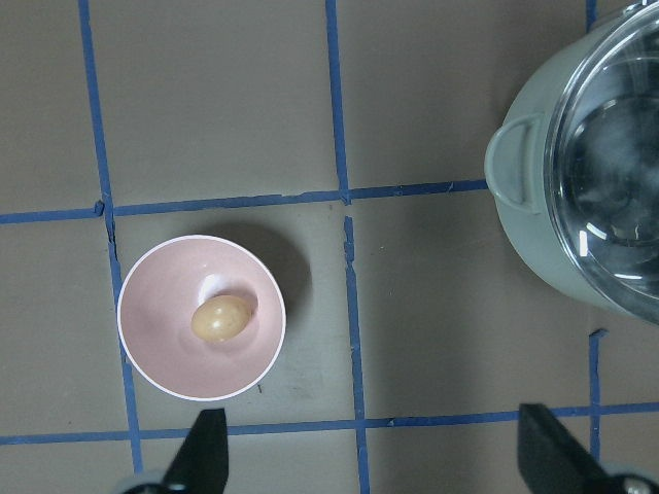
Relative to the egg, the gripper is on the right.
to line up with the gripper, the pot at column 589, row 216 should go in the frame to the left.
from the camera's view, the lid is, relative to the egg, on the right.
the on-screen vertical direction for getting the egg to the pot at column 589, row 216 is up
